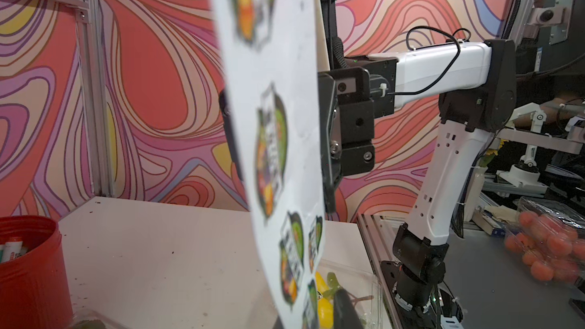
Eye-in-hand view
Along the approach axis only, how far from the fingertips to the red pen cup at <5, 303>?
14.0 centimetres
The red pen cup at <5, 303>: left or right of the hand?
left
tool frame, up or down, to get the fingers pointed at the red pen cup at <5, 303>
down
